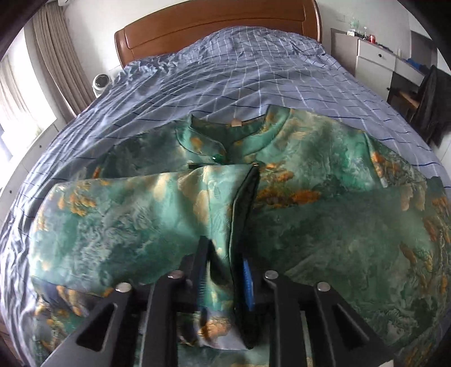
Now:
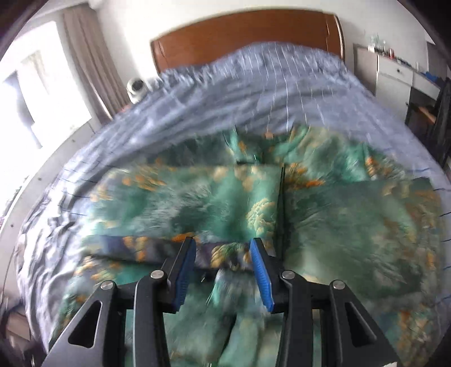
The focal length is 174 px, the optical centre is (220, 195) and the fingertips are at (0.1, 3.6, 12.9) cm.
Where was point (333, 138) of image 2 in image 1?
[322, 125]
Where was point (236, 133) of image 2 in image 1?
[190, 125]
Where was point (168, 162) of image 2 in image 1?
[107, 172]
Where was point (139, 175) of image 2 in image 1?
[72, 193]
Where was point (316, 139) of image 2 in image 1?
[301, 126]
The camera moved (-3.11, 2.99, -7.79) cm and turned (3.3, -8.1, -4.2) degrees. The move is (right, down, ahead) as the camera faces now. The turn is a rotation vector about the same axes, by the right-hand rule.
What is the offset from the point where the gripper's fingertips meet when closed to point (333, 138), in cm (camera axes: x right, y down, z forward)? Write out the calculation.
In image 1: (322, 125)
Lens distortion: too large to triangulate
Depth ≈ 24.5 cm
Right of the camera ≈ 19.5 cm
Down from the camera ≈ -9.9 cm
From the fingertips = (right, down, depth) - fingertips = (19.5, -9.9, 24.5) - (0.1, 3.6, 12.9) = (19.4, -13.5, 11.6) cm
If I closed now, would that point be between the fingertips? no
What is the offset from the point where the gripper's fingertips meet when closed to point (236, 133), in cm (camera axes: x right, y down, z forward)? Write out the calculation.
In image 1: (190, 125)
Lens distortion: too large to triangulate
Depth ≈ 31.3 cm
Right of the camera ≈ 3.0 cm
Down from the camera ≈ -11.5 cm
From the fingertips = (right, down, depth) - fingertips = (3.0, -11.5, 31.3) - (0.1, 3.6, 12.9) = (2.9, -15.1, 18.4) cm
If I closed now, would that point be between the fingertips? no
